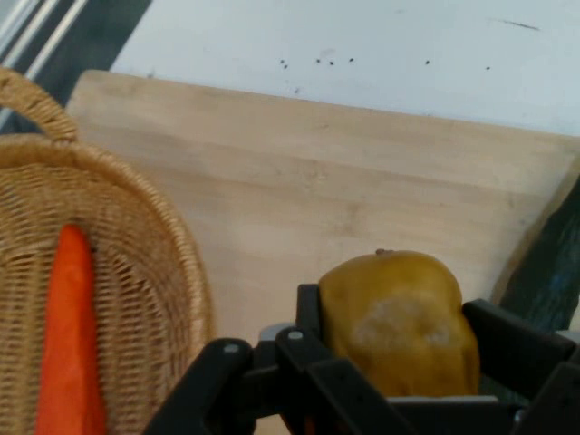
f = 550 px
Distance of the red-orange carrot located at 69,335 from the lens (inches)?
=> 12.9 in
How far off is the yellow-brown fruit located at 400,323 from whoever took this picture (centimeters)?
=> 15.1 cm
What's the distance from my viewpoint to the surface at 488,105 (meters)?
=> 0.383 m
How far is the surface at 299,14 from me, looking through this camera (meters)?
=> 0.444 m
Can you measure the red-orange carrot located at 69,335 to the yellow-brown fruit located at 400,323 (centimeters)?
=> 24.2 cm
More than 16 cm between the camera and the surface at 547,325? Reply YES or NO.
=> YES
